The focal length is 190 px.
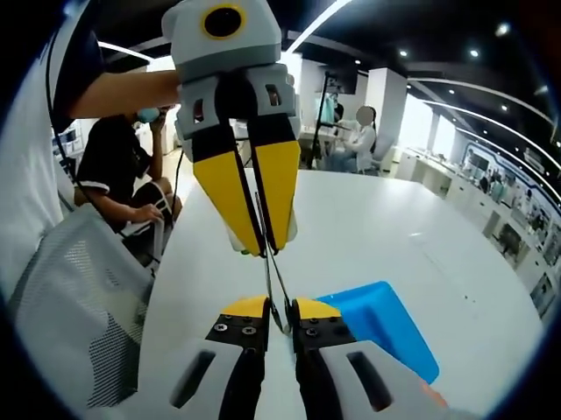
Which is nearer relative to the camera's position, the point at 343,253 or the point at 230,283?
the point at 230,283

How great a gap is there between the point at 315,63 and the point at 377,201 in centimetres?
426.7

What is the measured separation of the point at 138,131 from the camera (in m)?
2.199

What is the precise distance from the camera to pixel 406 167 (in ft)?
8.447

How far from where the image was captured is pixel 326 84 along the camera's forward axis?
1.467 metres

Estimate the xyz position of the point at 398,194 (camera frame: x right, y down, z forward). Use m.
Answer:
(0.482, -0.082, 0.661)

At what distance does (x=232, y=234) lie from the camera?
0.075 metres

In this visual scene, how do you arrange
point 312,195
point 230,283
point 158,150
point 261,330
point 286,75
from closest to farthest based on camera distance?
point 261,330 → point 286,75 → point 230,283 → point 312,195 → point 158,150

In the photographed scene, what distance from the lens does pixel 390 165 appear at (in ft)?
11.732

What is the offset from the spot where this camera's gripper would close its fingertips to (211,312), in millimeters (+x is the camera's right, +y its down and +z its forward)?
(-98, 69, 83)

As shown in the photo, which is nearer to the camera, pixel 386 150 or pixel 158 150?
pixel 158 150

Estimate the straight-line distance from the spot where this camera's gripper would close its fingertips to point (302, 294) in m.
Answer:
0.142

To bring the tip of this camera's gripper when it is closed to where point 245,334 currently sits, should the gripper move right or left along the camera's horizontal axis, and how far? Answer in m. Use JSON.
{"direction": "left", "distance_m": 0.020}

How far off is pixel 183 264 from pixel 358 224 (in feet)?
1.284

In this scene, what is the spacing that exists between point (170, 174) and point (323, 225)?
106.29 inches

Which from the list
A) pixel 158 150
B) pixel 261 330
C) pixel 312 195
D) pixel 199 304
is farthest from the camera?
pixel 158 150

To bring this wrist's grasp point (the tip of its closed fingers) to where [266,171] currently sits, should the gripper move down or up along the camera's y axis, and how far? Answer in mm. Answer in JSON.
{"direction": "up", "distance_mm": 80}

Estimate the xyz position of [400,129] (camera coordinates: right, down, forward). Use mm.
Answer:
(2718, -1974, 3326)

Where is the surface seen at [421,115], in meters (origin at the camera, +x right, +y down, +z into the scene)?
(3.641, -2.589, 3.331)

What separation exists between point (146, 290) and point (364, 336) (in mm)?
322

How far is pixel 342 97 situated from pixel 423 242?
4.170 meters

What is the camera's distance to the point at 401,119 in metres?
3.206

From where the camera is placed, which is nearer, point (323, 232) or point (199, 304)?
point (199, 304)

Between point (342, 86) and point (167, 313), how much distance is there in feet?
6.539

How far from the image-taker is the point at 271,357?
16.8cm

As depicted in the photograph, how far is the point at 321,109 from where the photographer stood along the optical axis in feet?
5.296

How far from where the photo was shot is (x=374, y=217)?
18.54 inches
